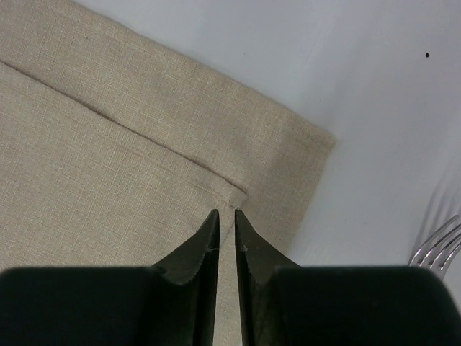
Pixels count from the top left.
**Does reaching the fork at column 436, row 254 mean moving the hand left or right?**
Right.

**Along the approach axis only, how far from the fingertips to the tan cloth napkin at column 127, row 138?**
0.044 m or so.

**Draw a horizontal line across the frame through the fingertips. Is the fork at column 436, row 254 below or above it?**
The fork at column 436, row 254 appears below the fingertips in the frame.

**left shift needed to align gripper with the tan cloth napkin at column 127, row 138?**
Yes

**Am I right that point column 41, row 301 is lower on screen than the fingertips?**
Yes.

